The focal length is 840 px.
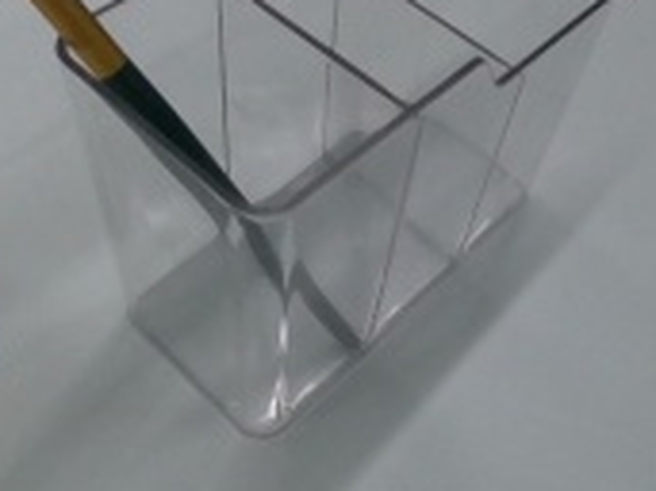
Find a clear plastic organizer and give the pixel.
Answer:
(351, 166)

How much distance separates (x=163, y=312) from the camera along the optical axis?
21.3cm

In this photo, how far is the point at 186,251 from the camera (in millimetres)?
174

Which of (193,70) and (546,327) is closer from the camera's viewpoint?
(193,70)

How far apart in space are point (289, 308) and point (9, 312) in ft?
0.355

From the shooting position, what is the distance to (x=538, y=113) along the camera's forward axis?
220mm

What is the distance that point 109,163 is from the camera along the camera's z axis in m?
0.176

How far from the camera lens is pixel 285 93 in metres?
0.196

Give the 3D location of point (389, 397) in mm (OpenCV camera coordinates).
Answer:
(17, 43, 234)

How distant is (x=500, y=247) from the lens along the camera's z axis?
0.873ft

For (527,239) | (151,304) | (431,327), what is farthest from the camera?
(527,239)

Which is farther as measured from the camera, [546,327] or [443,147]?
[546,327]

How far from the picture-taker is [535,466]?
22.4cm

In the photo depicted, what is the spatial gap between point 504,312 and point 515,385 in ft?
0.080

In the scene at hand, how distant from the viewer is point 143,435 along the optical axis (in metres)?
0.223

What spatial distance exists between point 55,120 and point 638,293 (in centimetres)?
20.0

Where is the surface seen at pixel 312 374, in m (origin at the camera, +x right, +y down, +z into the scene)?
(-0.004, 0.034, 0.221)

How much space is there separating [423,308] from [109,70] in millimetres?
125
